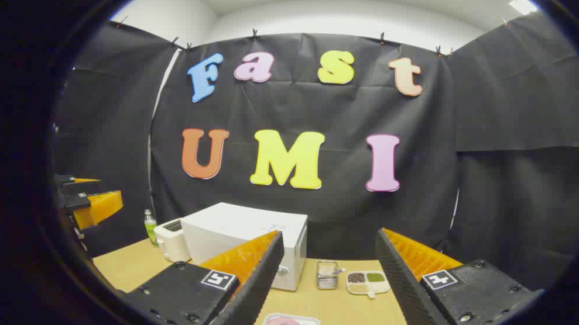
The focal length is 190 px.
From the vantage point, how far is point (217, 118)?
0.923 metres

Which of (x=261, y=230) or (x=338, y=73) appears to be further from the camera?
(x=338, y=73)

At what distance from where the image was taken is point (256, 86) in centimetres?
95.4

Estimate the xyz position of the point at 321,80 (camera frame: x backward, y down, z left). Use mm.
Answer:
(-921, -503, -158)

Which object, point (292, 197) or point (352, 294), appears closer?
point (352, 294)

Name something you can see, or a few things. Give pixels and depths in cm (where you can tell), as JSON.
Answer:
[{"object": "metal holder", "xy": [328, 275], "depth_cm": 55.6}, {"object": "white toaster", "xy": [171, 239]}, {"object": "microwave oven", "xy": [239, 238], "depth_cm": 50.3}, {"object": "small green bottle", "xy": [150, 225]}]

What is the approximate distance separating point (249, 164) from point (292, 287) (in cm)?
67.2

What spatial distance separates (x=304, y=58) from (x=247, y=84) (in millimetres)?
364

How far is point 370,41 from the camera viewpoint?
863 millimetres

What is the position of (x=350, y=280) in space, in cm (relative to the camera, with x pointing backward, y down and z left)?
(-53.7, 49.6, -19.8)

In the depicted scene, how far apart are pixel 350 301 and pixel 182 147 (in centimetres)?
105.9

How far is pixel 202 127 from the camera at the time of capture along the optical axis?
0.903 m

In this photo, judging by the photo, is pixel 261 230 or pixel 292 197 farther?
pixel 292 197

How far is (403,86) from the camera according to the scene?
0.811 m

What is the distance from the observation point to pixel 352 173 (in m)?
0.857

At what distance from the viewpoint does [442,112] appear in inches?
29.34

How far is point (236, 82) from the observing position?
3.098 ft

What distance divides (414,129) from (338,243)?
2.531 ft
